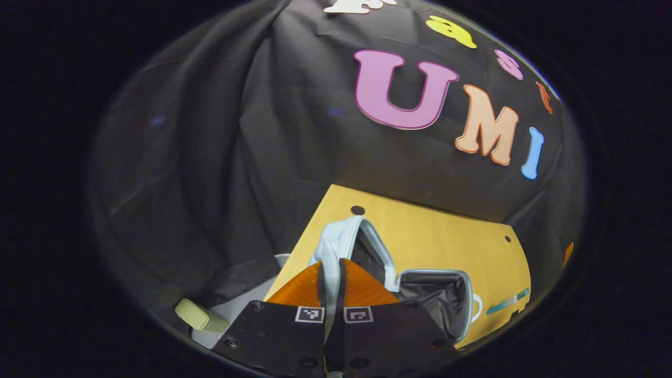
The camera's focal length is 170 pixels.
What's the depth to the table near column 436, row 247 (centimetres)? Just the number. Answer "missing" if you can't see it. 42.9
How far is the surface at column 265, row 92 located from the surface at column 231, row 191 (centimetres)? Just the number. 49.7
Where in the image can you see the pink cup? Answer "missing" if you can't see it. missing
